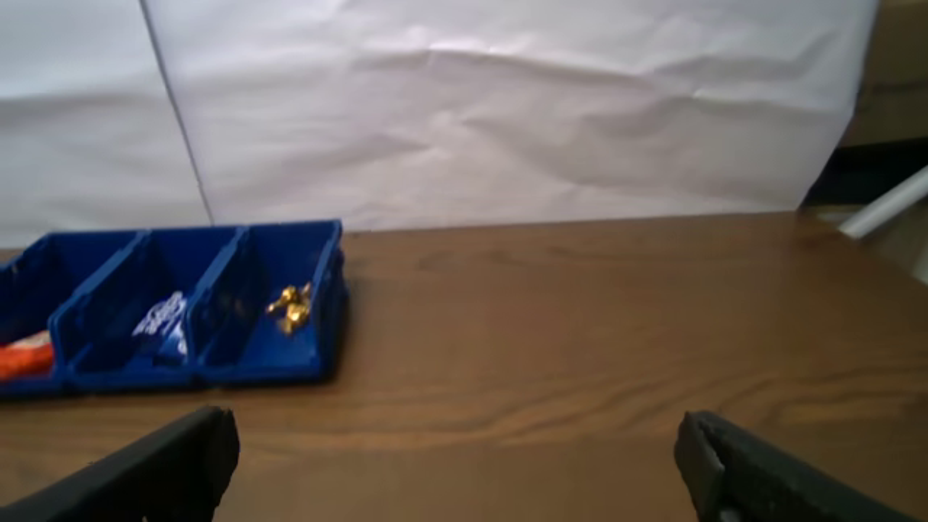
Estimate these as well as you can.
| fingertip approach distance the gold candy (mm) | 331 |
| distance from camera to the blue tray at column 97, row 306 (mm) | 399 |
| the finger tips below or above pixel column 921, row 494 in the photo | above |
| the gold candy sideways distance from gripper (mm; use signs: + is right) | -179 |
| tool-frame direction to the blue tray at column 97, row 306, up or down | down |
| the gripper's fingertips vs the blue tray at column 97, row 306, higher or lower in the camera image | lower |
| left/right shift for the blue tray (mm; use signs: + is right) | -313 |
